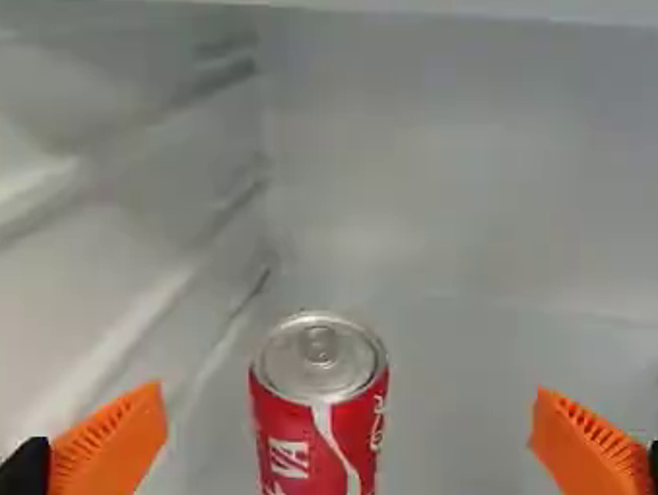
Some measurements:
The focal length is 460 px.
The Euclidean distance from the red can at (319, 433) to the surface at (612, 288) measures 318 mm.
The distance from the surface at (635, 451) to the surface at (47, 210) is 218 mm.
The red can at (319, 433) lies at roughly 171 mm from the camera.
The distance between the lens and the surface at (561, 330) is 396 mm.
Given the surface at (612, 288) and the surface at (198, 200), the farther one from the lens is the surface at (612, 288).
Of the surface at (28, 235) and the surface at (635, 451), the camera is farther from the surface at (28, 235).
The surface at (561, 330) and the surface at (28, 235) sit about 396 mm from each other.
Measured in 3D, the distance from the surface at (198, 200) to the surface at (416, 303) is 221 mm.
